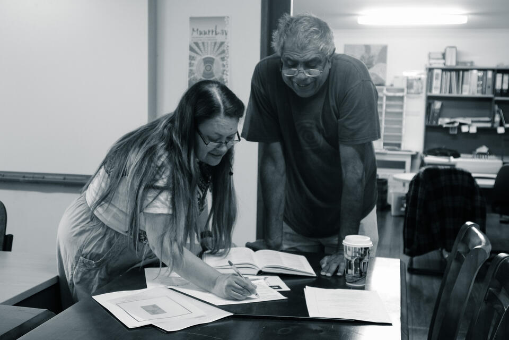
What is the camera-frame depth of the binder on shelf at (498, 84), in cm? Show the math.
Opposite edges: (499, 73), (497, 95)
Physical size across the view ~ 30.9 cm
Size in the image = sqrt((499 - 497)**2 + (95 - 73)**2) = 22 px
Focal length ~ 500 px
Distance = focal length * physical size / size in the image = 500 * 30.9 / 22 = 702.3 cm
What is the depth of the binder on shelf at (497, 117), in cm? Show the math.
Opposite edges: (496, 104), (496, 127)
Physical size across the view ~ 31.1 cm
Size in the image = 127 - 104 = 23 px
Distance = focal length * physical size / size in the image = 500 * 31.1 / 23 = 676.1 cm
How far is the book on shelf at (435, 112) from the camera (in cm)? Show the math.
Opposite edges: (436, 100), (430, 125)
Physical size across the view ~ 36.0 cm
Size in the image = sqrt((436 - 430)**2 + (125 - 100)**2) = 26 px
Distance = focal length * physical size / size in the image = 500 * 36.0 / 26 = 692.3 cm
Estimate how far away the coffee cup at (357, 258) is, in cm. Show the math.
Opposite edges: (359, 234), (351, 286)
Physical size across the view ~ 14.9 cm
Size in the image = sqrt((359 - 351)**2 + (286 - 234)**2) = 53 px
Distance = focal length * physical size / size in the image = 500 * 14.9 / 53 = 140.6 cm
